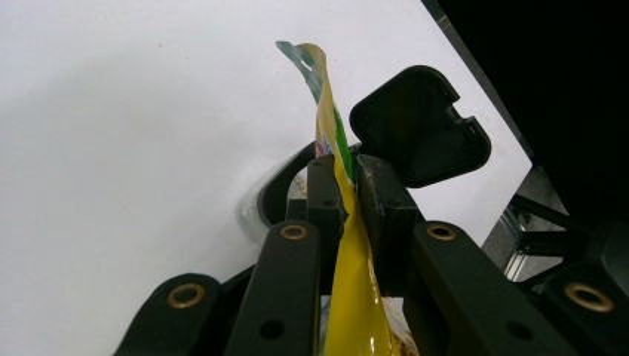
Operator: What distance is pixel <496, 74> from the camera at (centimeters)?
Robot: roughly 107.1cm
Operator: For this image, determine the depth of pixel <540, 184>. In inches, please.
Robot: roughly 53.5in
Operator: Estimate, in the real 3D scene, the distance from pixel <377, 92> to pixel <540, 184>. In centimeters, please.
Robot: roughly 148.7cm
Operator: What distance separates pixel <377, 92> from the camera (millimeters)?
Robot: roughly 196mm
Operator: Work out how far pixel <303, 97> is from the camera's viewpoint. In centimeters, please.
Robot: roughly 31.5cm
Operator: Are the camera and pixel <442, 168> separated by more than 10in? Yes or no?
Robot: no
